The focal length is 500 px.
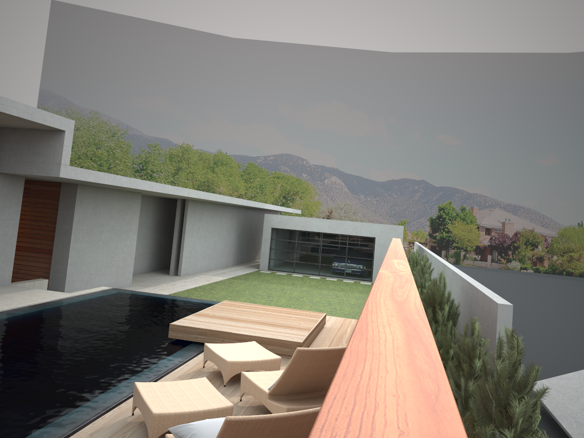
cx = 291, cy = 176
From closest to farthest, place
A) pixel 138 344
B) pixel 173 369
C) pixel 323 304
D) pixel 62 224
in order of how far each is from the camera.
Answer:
1. pixel 173 369
2. pixel 138 344
3. pixel 62 224
4. pixel 323 304

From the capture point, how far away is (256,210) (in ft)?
96.0

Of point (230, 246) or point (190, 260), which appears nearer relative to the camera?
point (190, 260)

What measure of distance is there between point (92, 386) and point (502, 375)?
4106 millimetres

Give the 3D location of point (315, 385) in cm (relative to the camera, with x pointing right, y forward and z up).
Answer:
(23, 487, -202)

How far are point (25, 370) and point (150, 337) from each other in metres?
2.09

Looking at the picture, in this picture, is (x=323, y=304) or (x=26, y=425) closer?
(x=26, y=425)

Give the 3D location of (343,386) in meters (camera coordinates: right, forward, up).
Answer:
(0.06, 0.61, -0.26)

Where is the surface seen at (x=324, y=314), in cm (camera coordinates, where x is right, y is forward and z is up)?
(60, 932, -255)

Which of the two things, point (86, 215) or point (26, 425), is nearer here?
point (26, 425)

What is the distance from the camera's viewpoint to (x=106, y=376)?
18.6ft

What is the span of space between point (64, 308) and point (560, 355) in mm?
12941

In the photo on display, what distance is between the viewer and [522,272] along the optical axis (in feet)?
158

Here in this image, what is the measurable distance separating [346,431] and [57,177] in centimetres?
1088

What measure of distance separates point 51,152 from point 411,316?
10.2 metres

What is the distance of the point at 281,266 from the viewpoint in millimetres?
24873

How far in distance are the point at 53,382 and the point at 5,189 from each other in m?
6.47

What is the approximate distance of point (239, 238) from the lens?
26.4 meters

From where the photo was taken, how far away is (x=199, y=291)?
16258mm

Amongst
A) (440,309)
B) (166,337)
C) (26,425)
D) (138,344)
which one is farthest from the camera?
(440,309)

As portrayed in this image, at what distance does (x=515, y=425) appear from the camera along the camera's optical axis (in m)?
3.33

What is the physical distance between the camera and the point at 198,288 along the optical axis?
659 inches

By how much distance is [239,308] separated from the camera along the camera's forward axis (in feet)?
30.1
